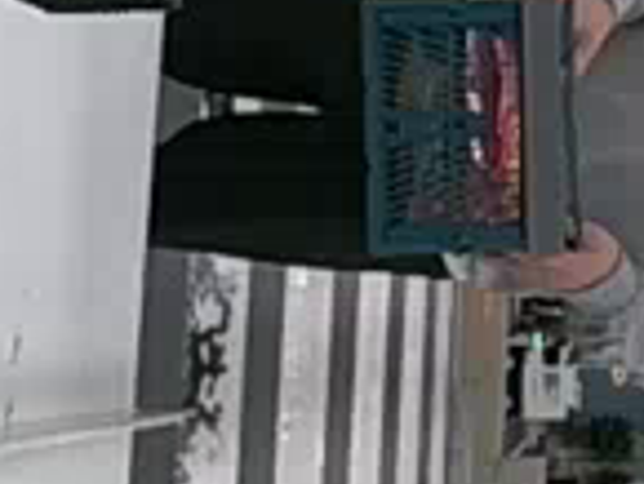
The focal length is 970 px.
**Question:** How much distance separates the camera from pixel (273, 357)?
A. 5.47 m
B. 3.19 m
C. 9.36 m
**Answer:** B. 3.19 m

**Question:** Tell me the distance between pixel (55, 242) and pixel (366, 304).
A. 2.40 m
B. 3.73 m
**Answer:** B. 3.73 m

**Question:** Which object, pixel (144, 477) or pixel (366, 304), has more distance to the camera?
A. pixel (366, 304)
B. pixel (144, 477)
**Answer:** A. pixel (366, 304)

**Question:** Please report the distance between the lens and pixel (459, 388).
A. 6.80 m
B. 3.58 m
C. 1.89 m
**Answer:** A. 6.80 m

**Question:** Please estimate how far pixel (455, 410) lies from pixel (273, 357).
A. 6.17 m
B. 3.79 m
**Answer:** B. 3.79 m

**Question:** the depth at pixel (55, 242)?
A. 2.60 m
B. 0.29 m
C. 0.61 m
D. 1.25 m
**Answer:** C. 0.61 m

